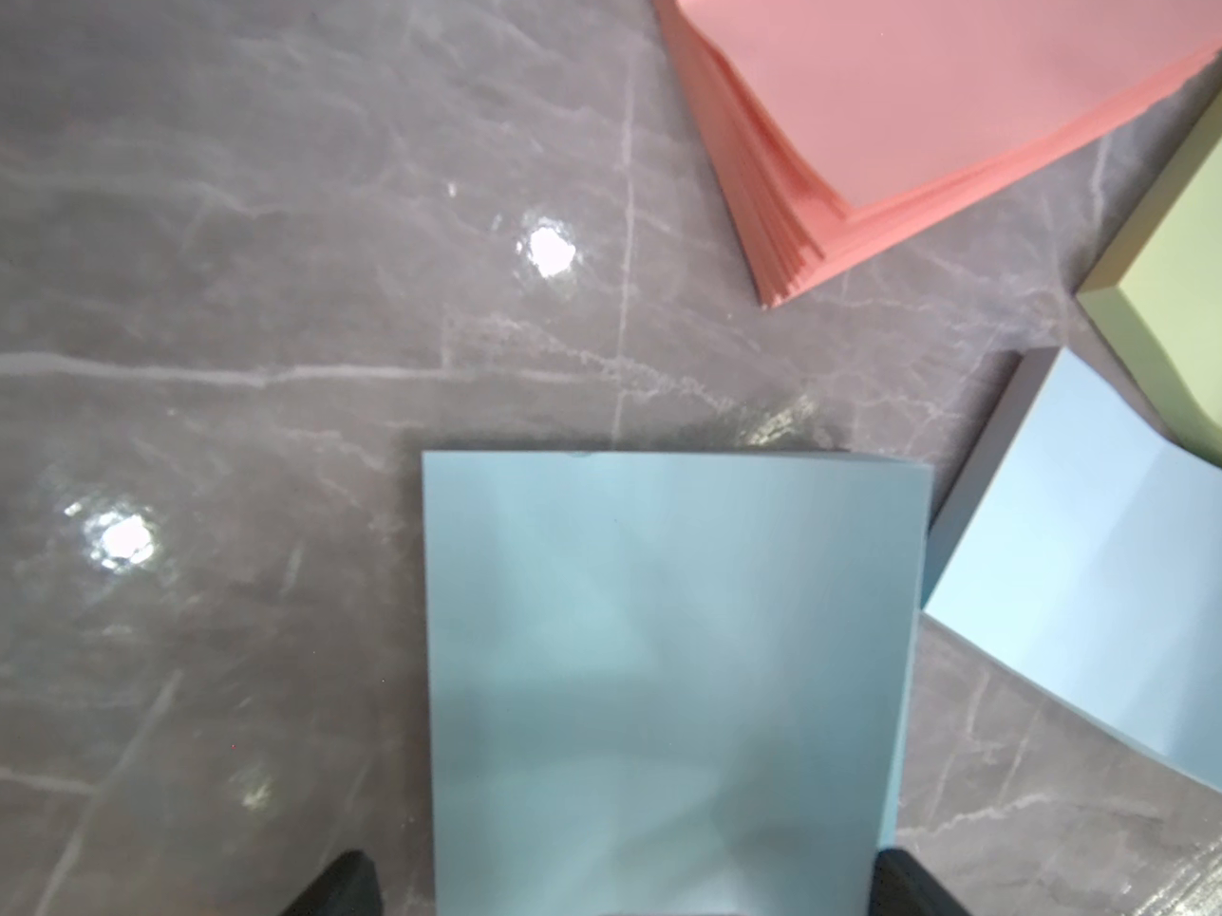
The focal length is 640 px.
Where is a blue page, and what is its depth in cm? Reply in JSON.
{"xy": [676, 607], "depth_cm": 10.2}
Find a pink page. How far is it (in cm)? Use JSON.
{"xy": [910, 69], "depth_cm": 9.0}
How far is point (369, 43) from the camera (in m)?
0.090
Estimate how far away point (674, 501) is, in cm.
9.9
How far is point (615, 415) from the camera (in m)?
0.106
